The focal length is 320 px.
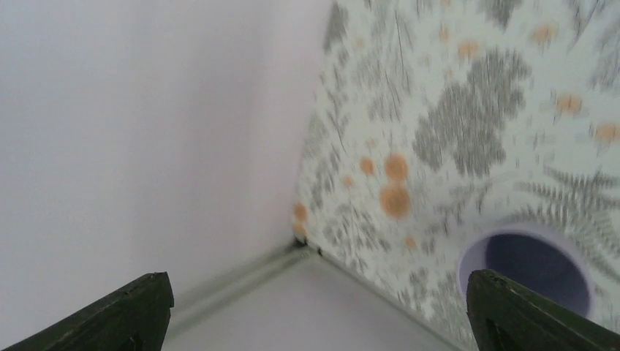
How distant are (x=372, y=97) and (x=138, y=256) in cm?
30.5

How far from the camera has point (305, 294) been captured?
18.14 inches

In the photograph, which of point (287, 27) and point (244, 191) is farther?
point (244, 191)

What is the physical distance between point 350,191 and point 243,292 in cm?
20.3

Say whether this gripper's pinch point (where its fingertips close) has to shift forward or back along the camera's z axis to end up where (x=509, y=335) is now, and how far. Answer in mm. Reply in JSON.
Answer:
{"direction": "back", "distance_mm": 20}

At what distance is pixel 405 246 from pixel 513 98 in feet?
0.643

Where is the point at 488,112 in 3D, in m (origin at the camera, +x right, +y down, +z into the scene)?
(0.167, -0.058, 0.298)

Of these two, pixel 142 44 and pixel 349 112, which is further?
pixel 349 112

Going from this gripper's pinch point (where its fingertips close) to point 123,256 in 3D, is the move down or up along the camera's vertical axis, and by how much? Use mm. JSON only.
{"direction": "down", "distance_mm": 45}

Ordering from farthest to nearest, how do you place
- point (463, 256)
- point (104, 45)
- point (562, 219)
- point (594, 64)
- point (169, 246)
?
point (169, 246) → point (463, 256) → point (562, 219) → point (594, 64) → point (104, 45)

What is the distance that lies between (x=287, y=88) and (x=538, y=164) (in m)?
0.271

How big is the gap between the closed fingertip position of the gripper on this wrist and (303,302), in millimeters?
378

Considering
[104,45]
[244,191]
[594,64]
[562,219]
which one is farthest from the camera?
[244,191]

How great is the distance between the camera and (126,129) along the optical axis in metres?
0.258

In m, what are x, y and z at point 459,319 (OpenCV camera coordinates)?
(0.167, 0.163, 0.353)

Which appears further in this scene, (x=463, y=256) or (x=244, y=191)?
(x=244, y=191)

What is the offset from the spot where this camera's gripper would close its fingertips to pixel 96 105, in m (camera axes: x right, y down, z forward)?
(-0.162, -0.086, 0.138)

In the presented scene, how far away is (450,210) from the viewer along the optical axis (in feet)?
1.108

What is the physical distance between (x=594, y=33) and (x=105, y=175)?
404 mm

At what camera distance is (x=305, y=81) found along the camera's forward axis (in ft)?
1.323

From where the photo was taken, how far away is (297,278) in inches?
19.13

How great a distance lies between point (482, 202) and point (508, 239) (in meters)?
0.041

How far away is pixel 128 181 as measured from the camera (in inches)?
10.91

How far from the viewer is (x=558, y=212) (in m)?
0.277

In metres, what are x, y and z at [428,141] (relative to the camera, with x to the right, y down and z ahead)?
(0.125, -0.036, 0.339)

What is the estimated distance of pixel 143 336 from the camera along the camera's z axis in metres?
0.082

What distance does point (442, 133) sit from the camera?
328mm
